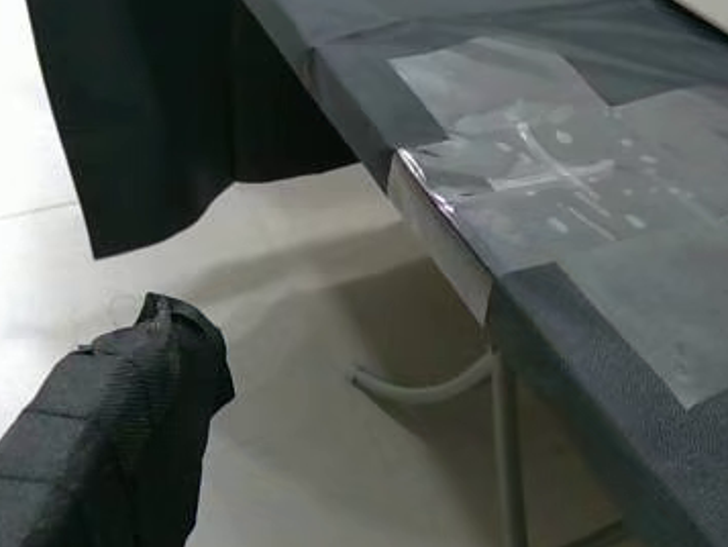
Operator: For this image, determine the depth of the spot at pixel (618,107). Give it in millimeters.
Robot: That's 257mm.
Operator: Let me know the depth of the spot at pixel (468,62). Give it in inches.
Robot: 10.9in.
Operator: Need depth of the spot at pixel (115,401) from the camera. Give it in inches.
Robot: Close to 3.2in.
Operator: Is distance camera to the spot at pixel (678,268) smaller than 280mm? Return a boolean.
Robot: True
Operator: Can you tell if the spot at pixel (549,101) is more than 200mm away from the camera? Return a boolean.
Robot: True
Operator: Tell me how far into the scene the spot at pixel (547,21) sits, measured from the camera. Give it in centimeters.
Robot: About 30.4cm.
